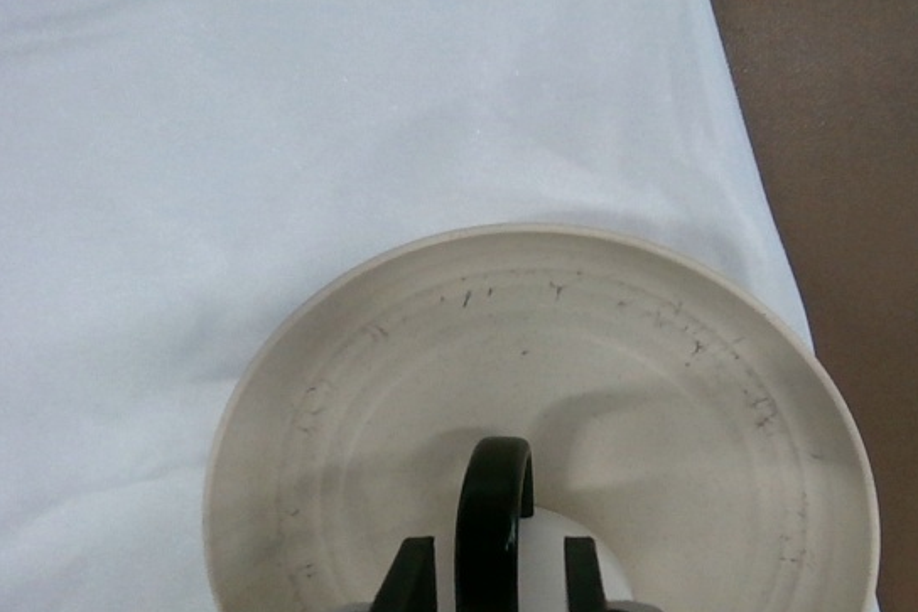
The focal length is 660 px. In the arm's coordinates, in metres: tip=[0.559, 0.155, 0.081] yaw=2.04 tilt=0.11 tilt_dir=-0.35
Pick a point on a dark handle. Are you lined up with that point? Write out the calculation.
Dark handle: pixel (493, 526)
Where the gripper would land: (497, 570)
Offset right in the picture ~ -0.001 m
Offset up in the picture ~ 0.009 m
Picture right, in the arm's axes = (cos(yaw), sin(yaw)) = (cos(2.04), sin(2.04)) = (-0.452, 0.892)
Picture up, in the arm's axes = (-sin(yaw), cos(yaw)) = (-0.892, -0.452)
Move = offset right * picture right + offset up * picture up = -0.001 * (-0.452, 0.892) + 0.009 * (-0.892, -0.452) = (-0.008, -0.005) m
Goal = tip + move = (0.559, 0.155) + (-0.008, -0.005) = (0.551, 0.150) m
Distance to move = sqrt((-0.008)**2 + (-0.005)**2) = 0.009 m
Lined up (within 0.02 m)? 0.009 < 0.02, so yes
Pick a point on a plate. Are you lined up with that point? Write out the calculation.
Plate: pixel (670, 385)
Where the gripper would land: (497, 570)
Offset right in the picture ~ 0.052 m
Offset up in the picture ~ 0.028 m
Picture right, in the arm's axes = (cos(yaw), sin(yaw)) = (cos(2.04), sin(2.04)) = (-0.452, 0.892)
Picture up, in the arm's axes = (-sin(yaw), cos(yaw)) = (-0.892, -0.452)
Move = offset right * picture right + offset up * picture up = 0.052 * (-0.452, 0.892) + 0.028 * (-0.892, -0.452) = (-0.048, 0.034) m
Goal = tip + move = (0.559, 0.155) + (-0.048, 0.034) = (0.511, 0.189) m
Distance to move = sqrt((-0.048)**2 + 0.034**2) = 0.059 m
Lined up (within 0.02 m)? 0.059 >= 0.02, so no
